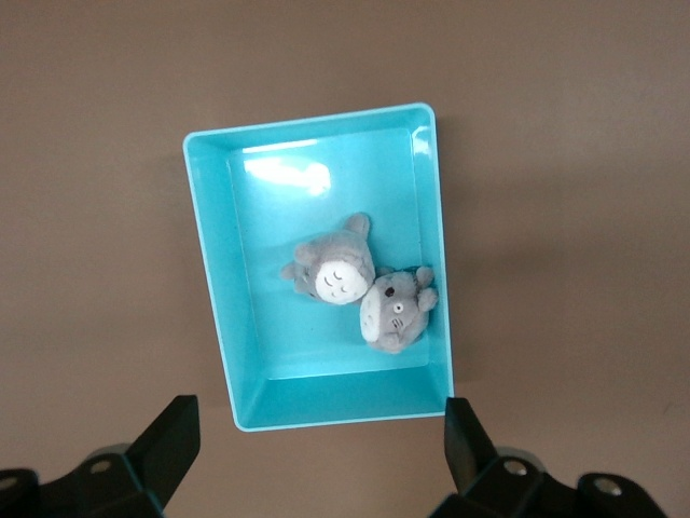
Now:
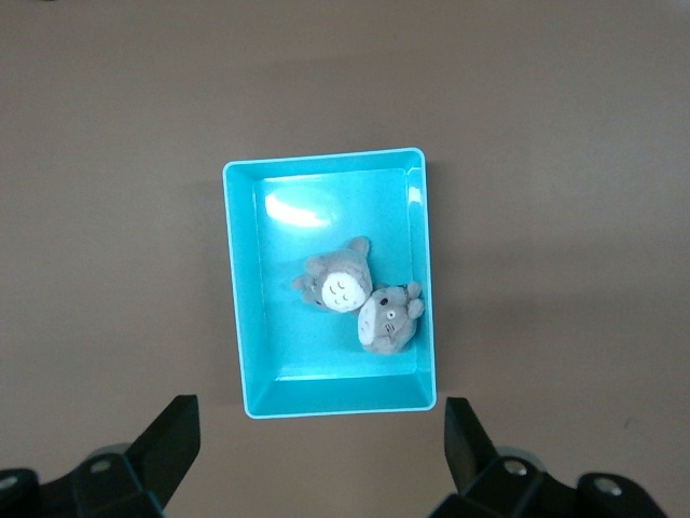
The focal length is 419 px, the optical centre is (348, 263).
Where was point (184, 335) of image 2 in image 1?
[164, 333]
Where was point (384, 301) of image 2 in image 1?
[389, 291]
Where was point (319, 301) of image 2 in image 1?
[313, 294]
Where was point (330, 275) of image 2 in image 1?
[324, 265]
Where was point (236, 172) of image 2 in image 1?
[201, 144]
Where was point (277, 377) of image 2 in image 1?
[272, 375]
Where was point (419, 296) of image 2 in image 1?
[431, 284]
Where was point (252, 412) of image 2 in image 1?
[243, 424]
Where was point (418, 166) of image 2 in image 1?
[427, 125]
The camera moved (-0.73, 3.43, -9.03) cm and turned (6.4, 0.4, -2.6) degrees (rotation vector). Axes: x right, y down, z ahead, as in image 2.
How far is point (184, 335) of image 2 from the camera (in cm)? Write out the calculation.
Match in image 1: (164, 333)
Lens distortion: small
With the camera's turn undone = (164, 333) rotated by (-6.4, -0.4, 2.6) degrees = (152, 374)
Shift in y = 374 - 335 = 39 px
Pixels from centre = 374 - 263 = 111 px
Depth = (focal length × move down - pixels from centre × move ahead) / shift = (419 × 3.43 - 111 × (-9.03)) / 39 = (1437.17 - (-1002.33)) / 39 = 2439.5 / 39 = 62.6 cm
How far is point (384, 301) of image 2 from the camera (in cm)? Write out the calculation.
Match in image 1: (389, 291)
Lens distortion: small
With the camera's turn undone = (389, 291) rotated by (-6.4, -0.4, 2.6) degrees = (384, 340)
Shift in y = 340 - 301 = 39 px
Pixels from centre = 340 - 263 = 77 px
Depth = (focal length × move down - pixels from centre × move ahead) / shift = (419 × 3.43 - 77 × (-9.03)) / 39 = (1437.17 - (-695.31)) / 39 = 2132.48 / 39 = 54.7 cm
